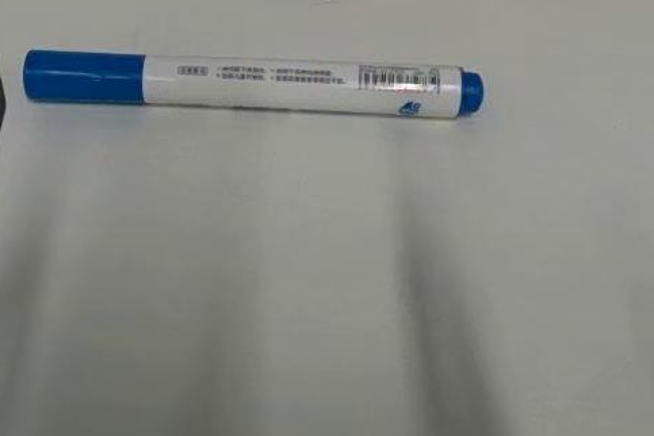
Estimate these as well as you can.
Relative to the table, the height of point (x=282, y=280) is 0.0 cm.
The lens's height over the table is 18.3 cm.
